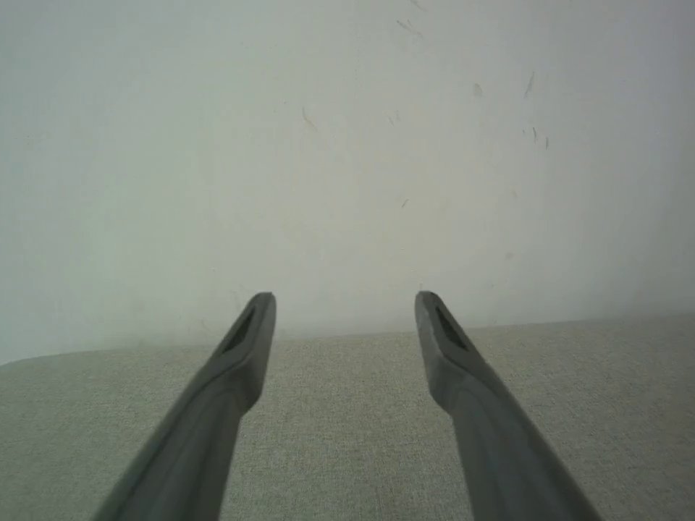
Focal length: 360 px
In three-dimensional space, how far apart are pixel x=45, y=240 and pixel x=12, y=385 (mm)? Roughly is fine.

It's about 182mm.

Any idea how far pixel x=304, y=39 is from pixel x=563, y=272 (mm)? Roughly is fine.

~494mm

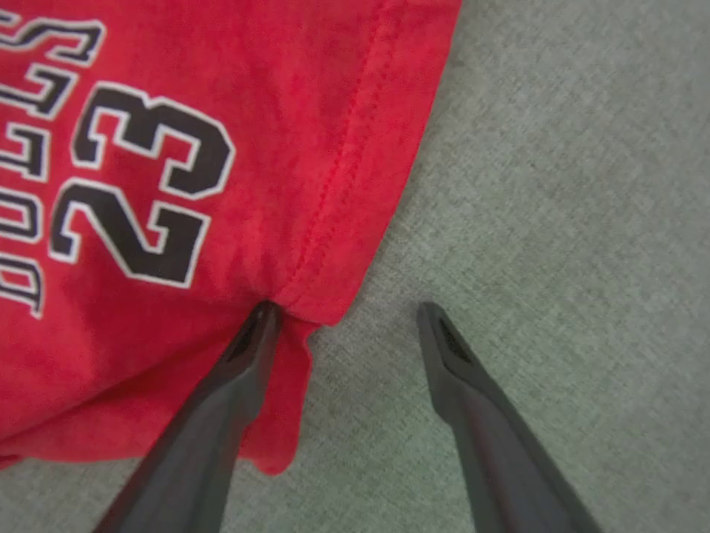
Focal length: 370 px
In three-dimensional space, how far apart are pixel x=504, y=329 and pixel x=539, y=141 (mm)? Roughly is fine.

It's about 58mm.

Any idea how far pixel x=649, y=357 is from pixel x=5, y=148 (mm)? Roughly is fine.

~193mm

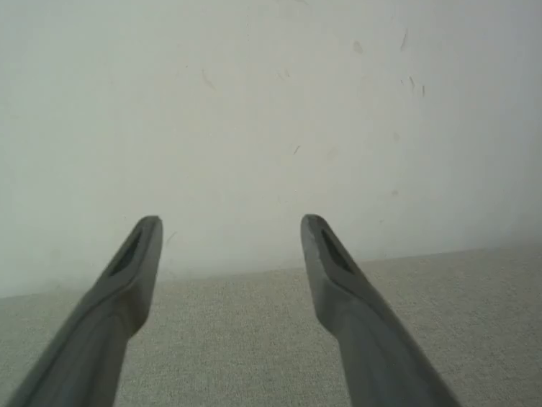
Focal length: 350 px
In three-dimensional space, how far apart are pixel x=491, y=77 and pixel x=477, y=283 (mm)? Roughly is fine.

It's about 338mm.

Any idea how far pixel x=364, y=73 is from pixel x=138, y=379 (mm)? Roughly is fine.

~445mm

